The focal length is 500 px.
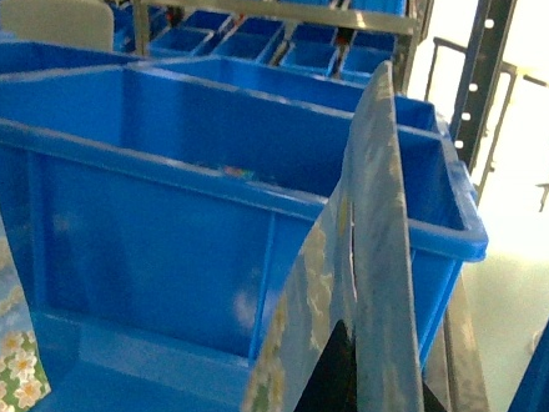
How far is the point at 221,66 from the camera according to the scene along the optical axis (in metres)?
0.961

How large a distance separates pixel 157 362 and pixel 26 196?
0.164 meters

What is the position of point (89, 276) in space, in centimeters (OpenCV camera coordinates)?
(-14.8, 5.7, 41.3)

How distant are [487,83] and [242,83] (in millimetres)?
442

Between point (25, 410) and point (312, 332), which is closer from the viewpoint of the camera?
point (312, 332)

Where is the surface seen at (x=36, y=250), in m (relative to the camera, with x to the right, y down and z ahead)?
(-0.185, 0.035, 0.405)

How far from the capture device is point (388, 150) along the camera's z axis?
98mm

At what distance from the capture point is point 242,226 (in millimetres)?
357

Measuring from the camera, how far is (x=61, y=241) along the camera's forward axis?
40.4 cm

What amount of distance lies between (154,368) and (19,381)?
0.096 metres

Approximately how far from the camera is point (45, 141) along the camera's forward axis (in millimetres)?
370

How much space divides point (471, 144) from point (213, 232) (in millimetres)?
559

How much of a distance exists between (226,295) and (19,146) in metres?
0.184

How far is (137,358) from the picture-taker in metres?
0.412

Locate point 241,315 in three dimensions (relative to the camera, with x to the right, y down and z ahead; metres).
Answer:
(-0.025, 0.085, 0.387)

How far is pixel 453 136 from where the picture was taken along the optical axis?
790 millimetres

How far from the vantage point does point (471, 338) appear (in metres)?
0.512

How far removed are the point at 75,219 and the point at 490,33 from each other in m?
0.625

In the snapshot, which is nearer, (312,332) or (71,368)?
(312,332)

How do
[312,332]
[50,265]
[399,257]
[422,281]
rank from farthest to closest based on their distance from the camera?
[50,265] → [422,281] → [312,332] → [399,257]

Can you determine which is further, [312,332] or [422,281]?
[422,281]

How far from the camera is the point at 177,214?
367 mm

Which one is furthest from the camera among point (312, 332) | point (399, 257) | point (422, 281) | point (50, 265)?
point (50, 265)
